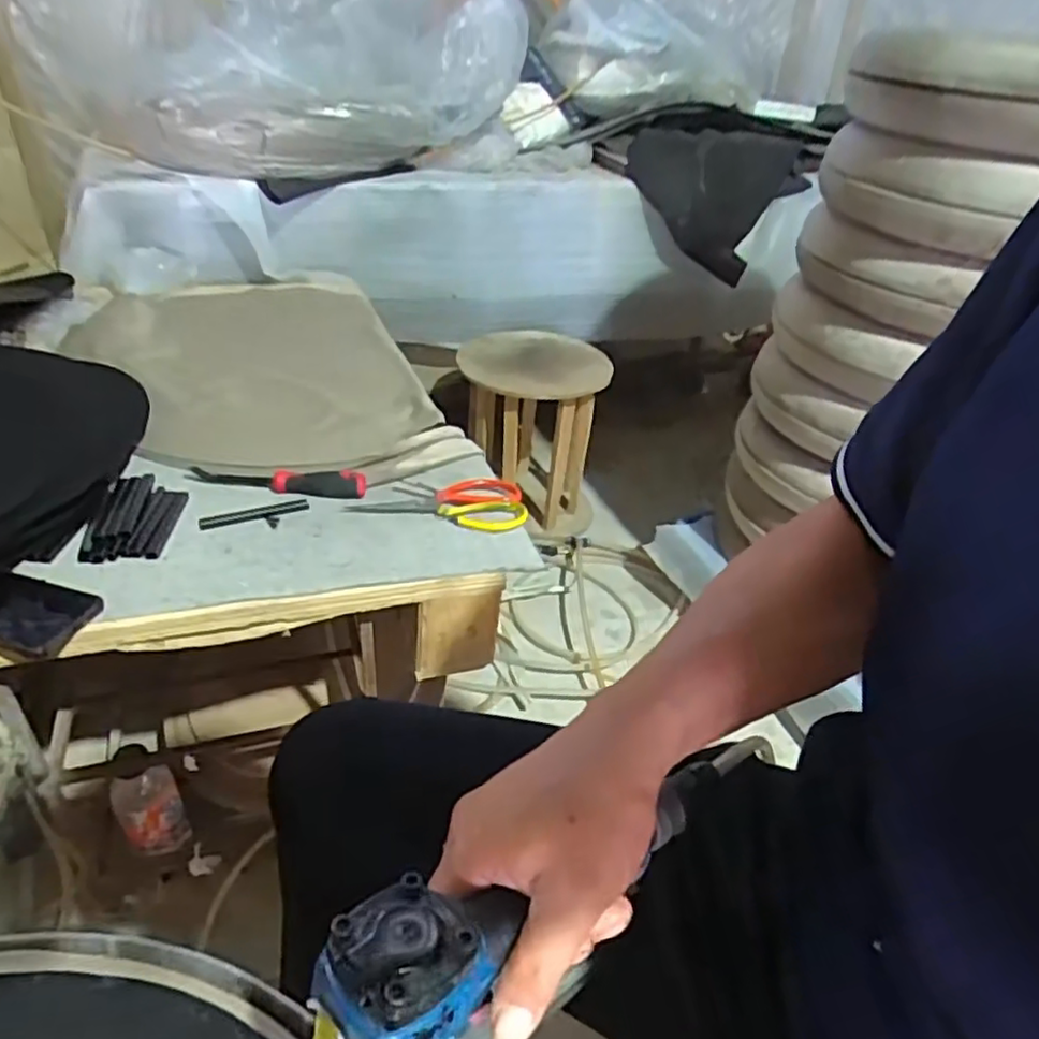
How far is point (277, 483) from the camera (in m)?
0.837
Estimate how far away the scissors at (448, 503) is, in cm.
85.7
